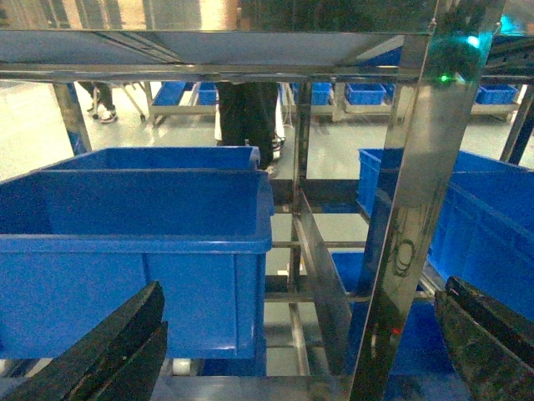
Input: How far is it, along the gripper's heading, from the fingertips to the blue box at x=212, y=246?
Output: 20.7 cm
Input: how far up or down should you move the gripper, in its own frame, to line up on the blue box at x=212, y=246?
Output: 14.1 cm down
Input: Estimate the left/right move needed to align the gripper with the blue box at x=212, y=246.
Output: 7.2 cm left
